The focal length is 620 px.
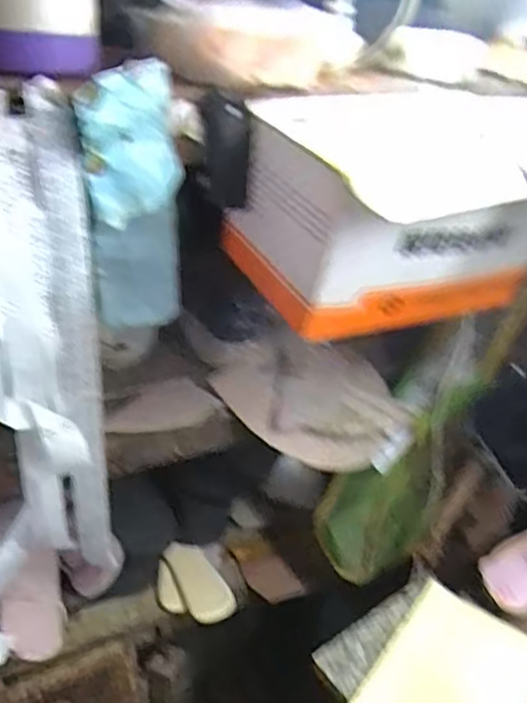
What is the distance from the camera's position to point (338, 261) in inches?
14.79

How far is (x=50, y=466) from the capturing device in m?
0.460

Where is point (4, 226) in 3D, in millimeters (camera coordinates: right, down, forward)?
(-156, -75, 379)

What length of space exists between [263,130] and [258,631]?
974 mm

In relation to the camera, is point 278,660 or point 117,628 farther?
point 278,660

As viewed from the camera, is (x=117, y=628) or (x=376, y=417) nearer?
(x=376, y=417)

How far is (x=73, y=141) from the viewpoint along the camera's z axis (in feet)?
1.253

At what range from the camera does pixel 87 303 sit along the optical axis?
431 millimetres

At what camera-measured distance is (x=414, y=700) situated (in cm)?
49.1

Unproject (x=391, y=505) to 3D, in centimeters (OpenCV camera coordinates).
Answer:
(12.9, 15.5, 61.8)

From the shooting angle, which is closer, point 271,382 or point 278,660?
point 271,382

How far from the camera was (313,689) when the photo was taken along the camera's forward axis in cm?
108.4

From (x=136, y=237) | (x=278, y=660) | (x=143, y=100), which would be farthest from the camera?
(x=278, y=660)

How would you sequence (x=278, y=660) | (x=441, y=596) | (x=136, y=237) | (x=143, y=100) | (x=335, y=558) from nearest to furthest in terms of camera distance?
(x=143, y=100) → (x=136, y=237) → (x=441, y=596) → (x=335, y=558) → (x=278, y=660)

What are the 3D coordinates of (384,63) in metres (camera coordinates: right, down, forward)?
(0.098, -0.231, 0.509)

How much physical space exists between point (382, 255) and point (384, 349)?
30.8 centimetres

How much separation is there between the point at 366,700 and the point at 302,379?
28.3 cm

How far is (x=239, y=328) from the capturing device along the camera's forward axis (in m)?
0.592

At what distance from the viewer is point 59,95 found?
368mm

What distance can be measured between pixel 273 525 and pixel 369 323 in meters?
0.431

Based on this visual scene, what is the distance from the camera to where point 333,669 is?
0.521 metres

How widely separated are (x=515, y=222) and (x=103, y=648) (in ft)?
1.854

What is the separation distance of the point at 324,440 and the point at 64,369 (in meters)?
0.244
